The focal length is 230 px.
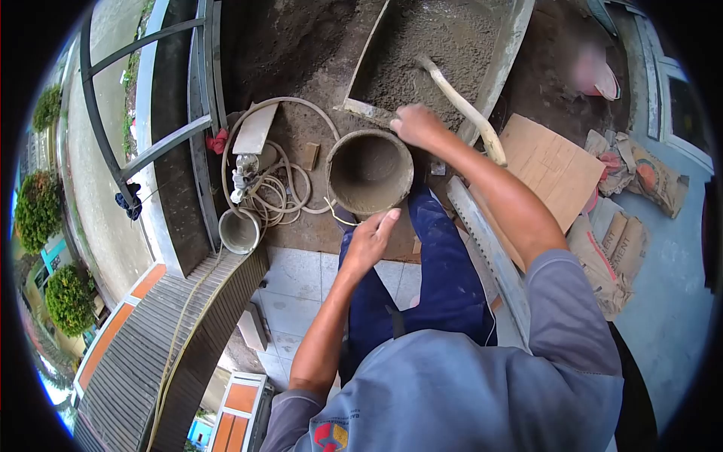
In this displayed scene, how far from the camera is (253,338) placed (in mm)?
1696

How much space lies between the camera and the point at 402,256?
1.327 metres

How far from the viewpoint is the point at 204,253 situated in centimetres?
105.0

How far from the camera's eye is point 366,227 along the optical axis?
0.428 metres

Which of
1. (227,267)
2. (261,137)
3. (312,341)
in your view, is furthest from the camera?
(227,267)

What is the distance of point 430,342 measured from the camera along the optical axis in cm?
30.0

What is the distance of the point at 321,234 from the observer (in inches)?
50.28

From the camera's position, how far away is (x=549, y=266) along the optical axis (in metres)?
0.235

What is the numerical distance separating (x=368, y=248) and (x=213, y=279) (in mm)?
952

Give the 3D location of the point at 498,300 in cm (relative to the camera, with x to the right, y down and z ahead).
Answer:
(54.3, 27.3, 82.1)

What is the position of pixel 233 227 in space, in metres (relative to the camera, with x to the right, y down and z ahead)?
(-0.781, -0.045, 1.189)

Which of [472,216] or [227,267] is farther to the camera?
[227,267]

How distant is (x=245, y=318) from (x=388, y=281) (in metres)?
1.196

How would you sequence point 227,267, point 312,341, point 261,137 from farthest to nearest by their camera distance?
point 227,267 → point 261,137 → point 312,341

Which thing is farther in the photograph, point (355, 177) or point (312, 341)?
point (355, 177)

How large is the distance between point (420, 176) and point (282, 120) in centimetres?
71.1

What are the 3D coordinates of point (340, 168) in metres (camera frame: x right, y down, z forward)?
(-0.109, -0.263, 0.887)

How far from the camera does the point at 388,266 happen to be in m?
1.388

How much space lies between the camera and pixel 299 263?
4.624 feet

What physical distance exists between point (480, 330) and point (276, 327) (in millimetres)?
1843

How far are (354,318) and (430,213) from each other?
17.41 inches

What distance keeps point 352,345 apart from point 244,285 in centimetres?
89.2
